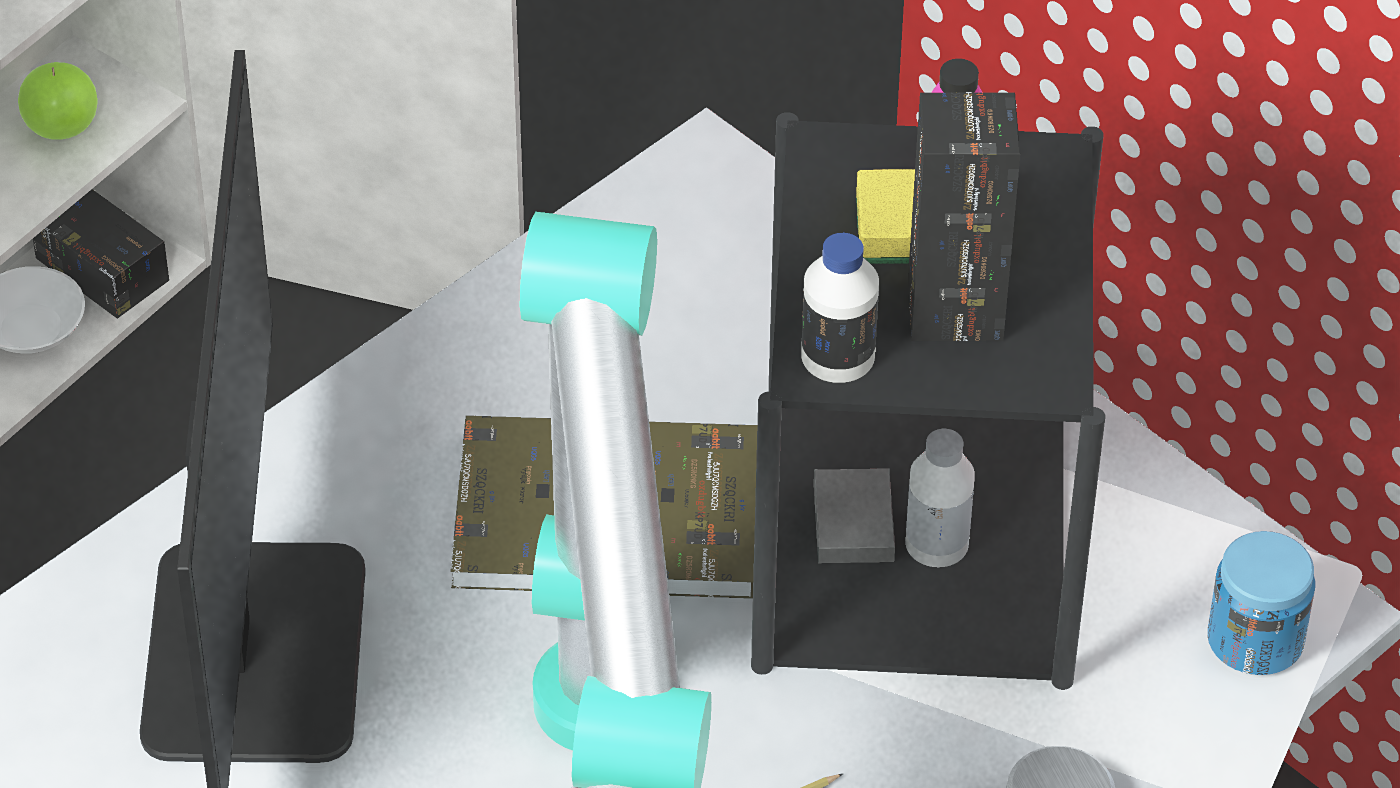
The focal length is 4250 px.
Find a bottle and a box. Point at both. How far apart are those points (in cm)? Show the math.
Bottle: at (840, 311), depth ≈ 314.5 cm
Box: at (963, 215), depth ≈ 312.8 cm
Offset across the image ≈ 11.4 cm
Depth offset = 314.5 − 312.8 = 1.7 cm
Distance = √(offset across the image² + depth offset²) = √(11.4² + 1.7²) = 11.5 cm
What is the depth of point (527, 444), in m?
3.56
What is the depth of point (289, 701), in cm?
340.0
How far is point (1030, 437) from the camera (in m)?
3.59
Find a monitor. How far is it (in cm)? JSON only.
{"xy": [233, 585], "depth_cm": 323.6}
